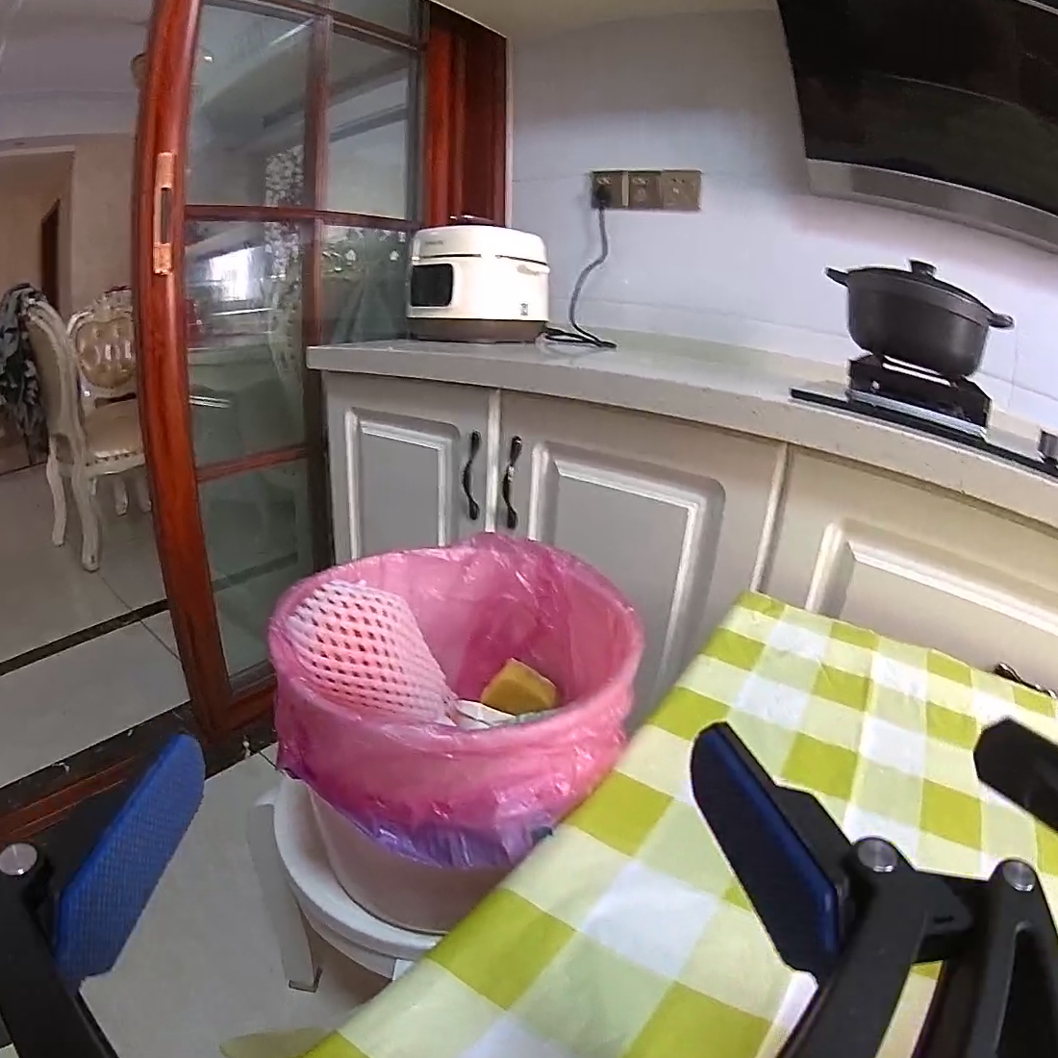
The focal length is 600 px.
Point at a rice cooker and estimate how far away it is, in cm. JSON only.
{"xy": [479, 278], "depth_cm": 96.0}
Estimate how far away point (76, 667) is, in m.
1.426
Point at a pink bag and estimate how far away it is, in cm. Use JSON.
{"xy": [441, 795], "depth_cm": 29.2}
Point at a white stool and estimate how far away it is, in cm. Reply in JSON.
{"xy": [297, 882], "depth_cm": 42.4}
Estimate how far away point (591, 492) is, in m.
0.723
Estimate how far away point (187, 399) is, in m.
0.928
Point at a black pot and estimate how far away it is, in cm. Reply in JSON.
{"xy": [912, 317], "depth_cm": 52.5}
